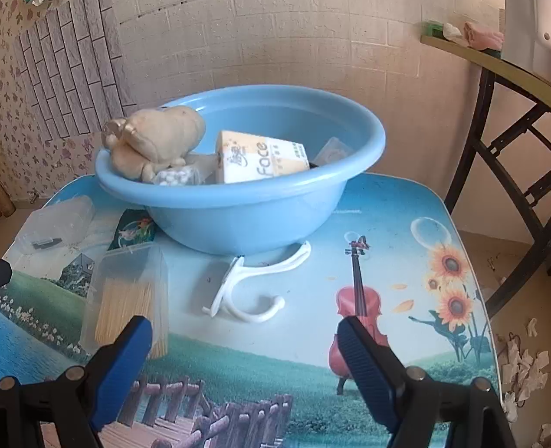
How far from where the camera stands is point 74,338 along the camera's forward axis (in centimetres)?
15.8

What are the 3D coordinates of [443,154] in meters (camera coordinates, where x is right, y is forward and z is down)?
(0.540, 0.708, -0.229)

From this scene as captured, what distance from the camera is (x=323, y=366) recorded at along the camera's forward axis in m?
0.152

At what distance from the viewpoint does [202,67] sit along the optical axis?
2.185ft

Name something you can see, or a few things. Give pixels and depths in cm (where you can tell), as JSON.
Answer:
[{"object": "toothpick box", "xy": [126, 294], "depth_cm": 16.3}, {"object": "white hook", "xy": [230, 288], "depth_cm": 18.4}, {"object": "tissue pack", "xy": [260, 163], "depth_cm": 16.7}, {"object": "plush toy", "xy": [157, 138], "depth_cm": 14.3}, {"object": "counter", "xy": [291, 364], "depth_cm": 15.4}, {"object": "basin", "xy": [247, 212]}]

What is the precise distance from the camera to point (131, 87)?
71.7cm

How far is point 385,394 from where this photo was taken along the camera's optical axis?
64 millimetres

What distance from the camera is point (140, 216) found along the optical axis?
24.8 cm

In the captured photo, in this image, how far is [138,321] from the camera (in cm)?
9.3

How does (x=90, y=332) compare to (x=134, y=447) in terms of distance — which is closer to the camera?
(x=134, y=447)

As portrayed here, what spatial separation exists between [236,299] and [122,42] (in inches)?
34.88

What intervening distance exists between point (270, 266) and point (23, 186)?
75.72 inches

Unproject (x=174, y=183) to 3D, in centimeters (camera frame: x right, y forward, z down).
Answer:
(-6.1, 15.3, -2.6)

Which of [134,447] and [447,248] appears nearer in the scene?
[134,447]

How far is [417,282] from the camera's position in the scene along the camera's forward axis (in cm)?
19.8

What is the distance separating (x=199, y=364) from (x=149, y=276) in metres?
0.077

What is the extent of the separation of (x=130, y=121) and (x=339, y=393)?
203 mm

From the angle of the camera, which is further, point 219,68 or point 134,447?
point 219,68
